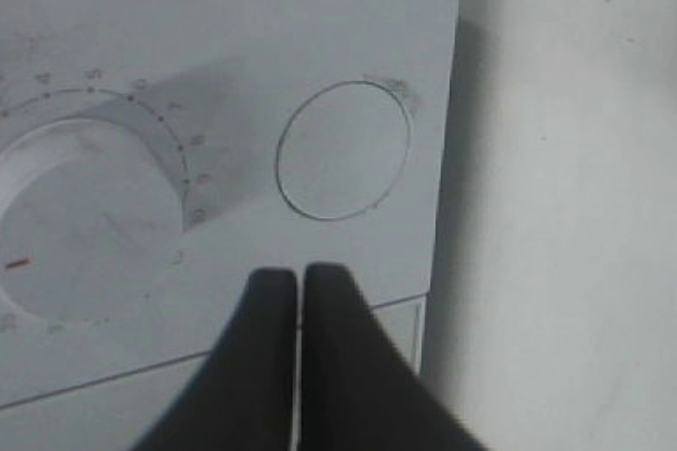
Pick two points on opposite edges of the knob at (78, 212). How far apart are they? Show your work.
Real size ≈ 3.9 cm
Edges: (44, 128), (119, 314)
Size in pixels = sqrt((119 - 44)^2 + (314 - 128)^2) = 201 px
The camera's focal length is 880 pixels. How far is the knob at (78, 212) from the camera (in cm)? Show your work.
Distance from the camera = focal length * real size / size in pixels = 880 * 3.9 / 201 = 17.1 cm
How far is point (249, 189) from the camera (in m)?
0.20
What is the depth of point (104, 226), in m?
0.17
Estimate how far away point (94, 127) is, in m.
0.17
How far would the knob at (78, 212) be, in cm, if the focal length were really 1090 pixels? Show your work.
Distance from the camera = focal length * real size / size in pixels = 1090 * 3.9 / 201 = 21.1 cm
